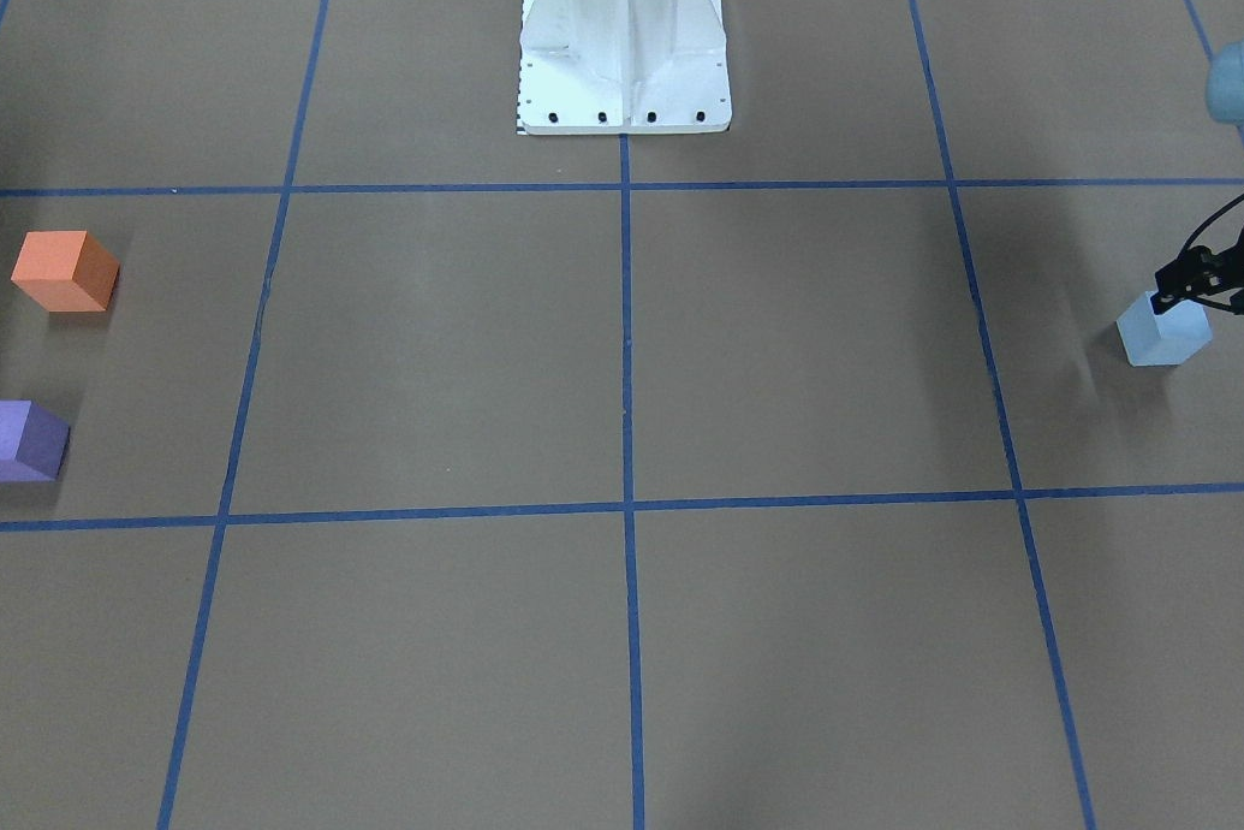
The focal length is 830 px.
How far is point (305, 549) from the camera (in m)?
0.80
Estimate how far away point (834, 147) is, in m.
1.04
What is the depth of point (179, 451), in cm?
84.1
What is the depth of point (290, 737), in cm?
73.1
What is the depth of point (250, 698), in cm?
74.9
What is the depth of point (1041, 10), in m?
1.15
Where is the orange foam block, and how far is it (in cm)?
(60, 271), 84.3 cm
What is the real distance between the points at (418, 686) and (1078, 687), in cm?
61.4
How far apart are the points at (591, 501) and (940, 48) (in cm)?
77.7
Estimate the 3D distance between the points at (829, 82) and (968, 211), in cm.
25.1
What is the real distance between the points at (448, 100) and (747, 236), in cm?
41.9
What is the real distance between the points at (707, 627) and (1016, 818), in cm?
31.4
